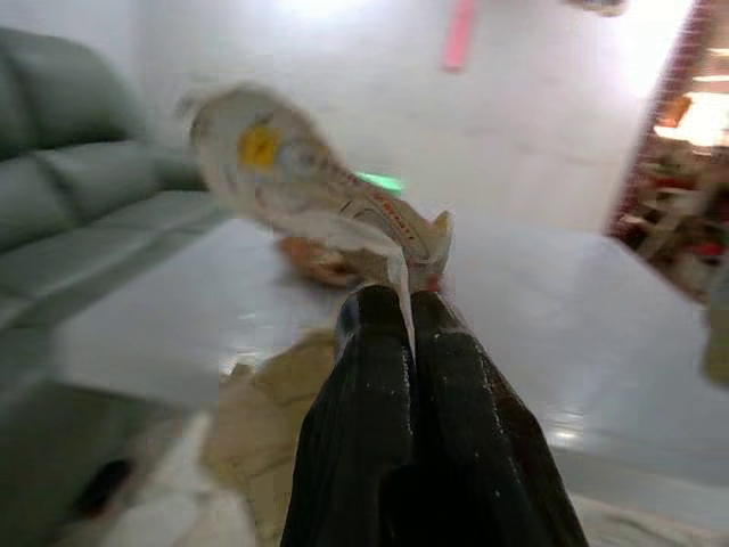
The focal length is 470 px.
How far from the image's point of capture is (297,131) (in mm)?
114

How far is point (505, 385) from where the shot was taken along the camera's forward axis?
6.9 centimetres

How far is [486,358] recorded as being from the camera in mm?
74

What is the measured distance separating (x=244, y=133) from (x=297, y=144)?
0.014 m

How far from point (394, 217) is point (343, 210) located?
1.4 cm

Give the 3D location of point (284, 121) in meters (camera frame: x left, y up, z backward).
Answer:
(0.021, 0.038, -0.116)

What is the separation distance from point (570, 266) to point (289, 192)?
807 mm

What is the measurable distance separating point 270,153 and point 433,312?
0.061 m

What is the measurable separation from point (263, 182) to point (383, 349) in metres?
0.064

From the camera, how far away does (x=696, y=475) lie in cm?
35.1

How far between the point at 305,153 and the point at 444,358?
0.219ft

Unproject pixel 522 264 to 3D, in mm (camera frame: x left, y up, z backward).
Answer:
(-267, 14, -790)

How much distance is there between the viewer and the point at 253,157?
0.115 metres

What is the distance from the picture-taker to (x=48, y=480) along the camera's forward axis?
793 mm

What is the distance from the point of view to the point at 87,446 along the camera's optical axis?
86.6cm

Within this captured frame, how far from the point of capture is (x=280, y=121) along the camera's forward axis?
11.6cm

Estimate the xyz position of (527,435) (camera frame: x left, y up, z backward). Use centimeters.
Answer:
(-2.2, -2.2, -6.1)

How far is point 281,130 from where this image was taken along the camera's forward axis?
0.378 ft
